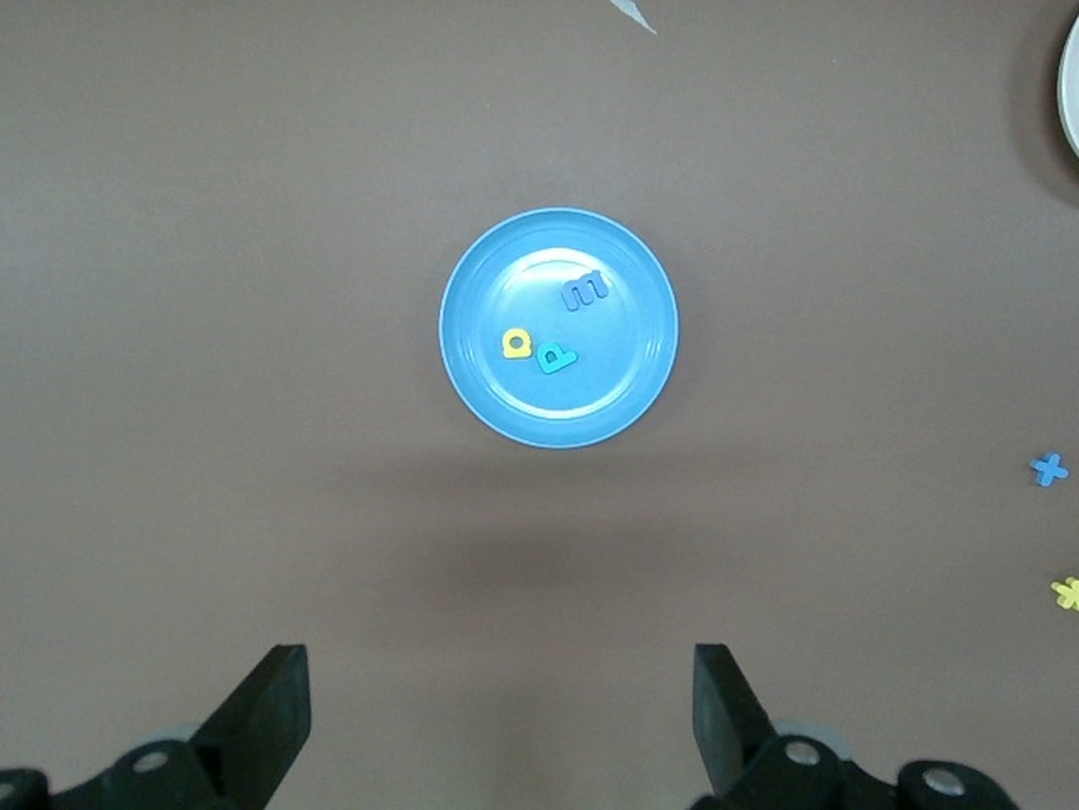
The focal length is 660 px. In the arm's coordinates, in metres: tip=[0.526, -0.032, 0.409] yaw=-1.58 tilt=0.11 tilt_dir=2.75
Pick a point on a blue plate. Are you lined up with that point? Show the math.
Blue plate: at (560, 311)
Spot straight below the gripper: (551, 396)
Gap right in the picture ≈ 0.009 m
Gap up in the picture ≈ 0.072 m
Picture right, in the arm's axes = (cos(yaw), sin(yaw)) = (cos(-1.58), sin(-1.58)) = (-0.009, -1.000)
Picture up, in the arm's axes = (-sin(yaw), cos(yaw)) = (1.000, -0.009)
Move = gap right × picture right + gap up × picture up = 0.009 × (-0.009, -1.000) + 0.072 × (1.000, -0.009) = (0.072, -0.010) m
New position = tip + move = (0.526, -0.032) + (0.072, -0.010) = (0.598, -0.042) m
Length of the move = √(0.072² + (-0.010)²) = 0.073 m
Lined up (within 0.02 m)? 0.073 ≥ 0.02, so no
